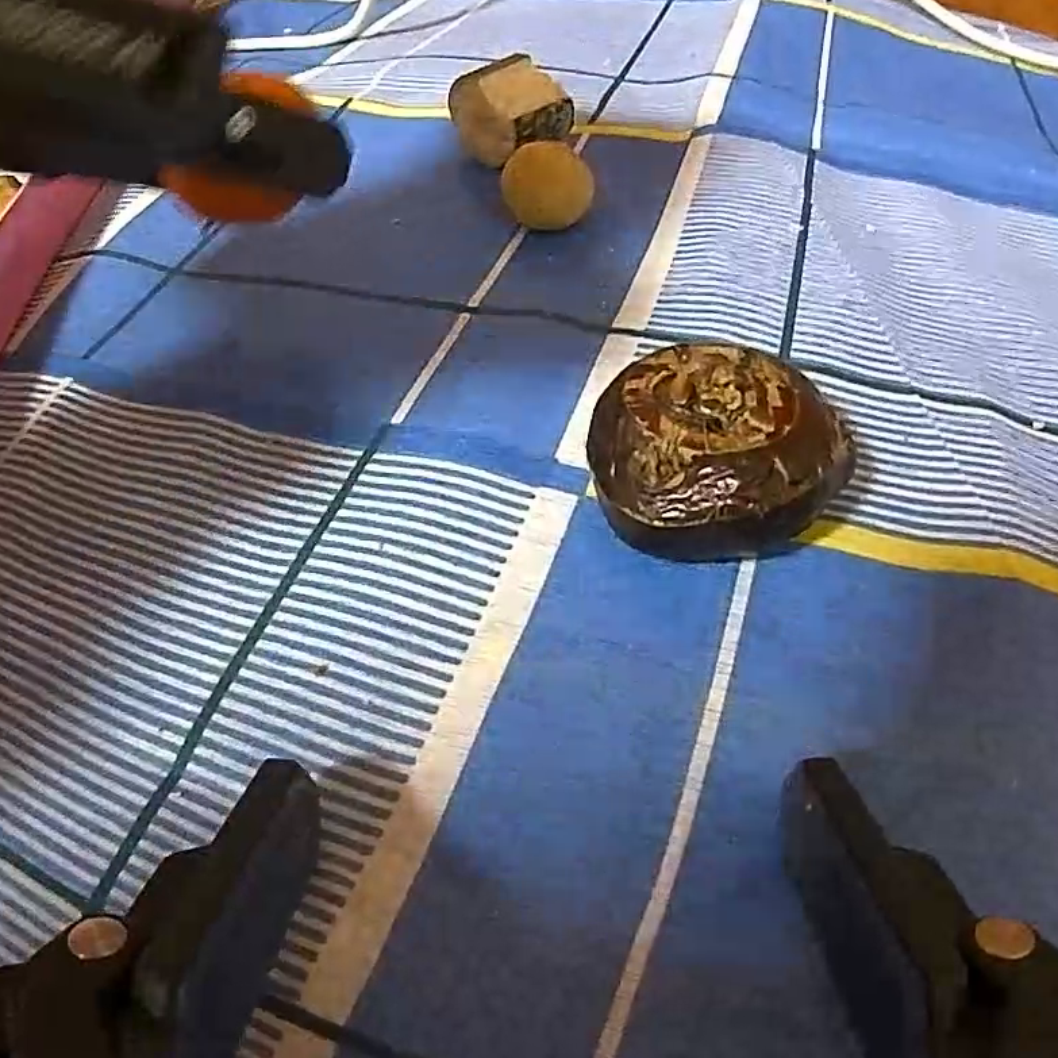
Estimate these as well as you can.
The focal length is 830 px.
Q1. Determine the physical width of the dark brown wrinkled fruit @ [718, 447]. (Unit: cm) Digits only.
A1. 5

Q2. Between the small tan round fruit @ [546, 179] and the dark brown wrinkled fruit @ [718, 447], which is at greater depth?
A2. small tan round fruit

